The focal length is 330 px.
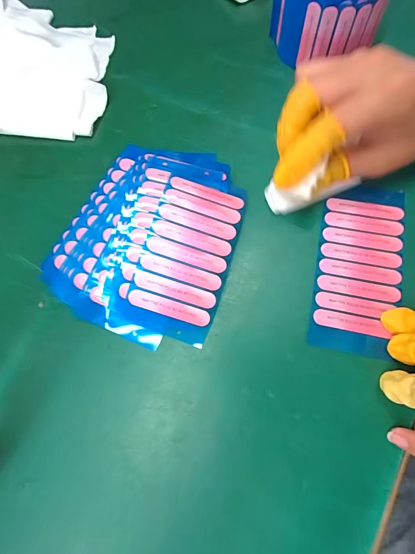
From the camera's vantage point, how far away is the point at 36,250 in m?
0.233

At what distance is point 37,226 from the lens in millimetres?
239

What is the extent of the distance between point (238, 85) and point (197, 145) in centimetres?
6.8

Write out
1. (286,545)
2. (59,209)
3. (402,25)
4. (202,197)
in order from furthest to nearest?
(402,25) → (59,209) → (202,197) → (286,545)

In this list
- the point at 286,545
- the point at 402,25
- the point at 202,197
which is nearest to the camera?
the point at 286,545

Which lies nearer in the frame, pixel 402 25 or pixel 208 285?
pixel 208 285

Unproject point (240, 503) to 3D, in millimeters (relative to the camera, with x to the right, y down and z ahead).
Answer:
(18, 122, 176)

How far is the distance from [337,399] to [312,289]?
6.8 cm

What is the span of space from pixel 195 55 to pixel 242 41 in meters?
0.045

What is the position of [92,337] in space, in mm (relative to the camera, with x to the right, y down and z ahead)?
(-75, 39, 213)

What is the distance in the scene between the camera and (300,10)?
251 mm

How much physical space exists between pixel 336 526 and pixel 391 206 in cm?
19.9

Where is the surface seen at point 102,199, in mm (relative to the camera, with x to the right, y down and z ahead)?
(-76, -56, 236)

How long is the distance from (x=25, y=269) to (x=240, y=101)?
0.695 feet

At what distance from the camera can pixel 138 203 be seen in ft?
0.722

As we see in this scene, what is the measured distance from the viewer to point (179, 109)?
26.9 centimetres

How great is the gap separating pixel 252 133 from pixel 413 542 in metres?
0.345

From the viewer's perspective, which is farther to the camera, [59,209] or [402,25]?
[402,25]

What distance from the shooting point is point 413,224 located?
0.734 ft

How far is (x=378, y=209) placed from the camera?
229mm

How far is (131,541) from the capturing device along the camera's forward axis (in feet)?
0.578

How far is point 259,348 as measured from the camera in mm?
205

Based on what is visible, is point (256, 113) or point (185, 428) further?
point (256, 113)
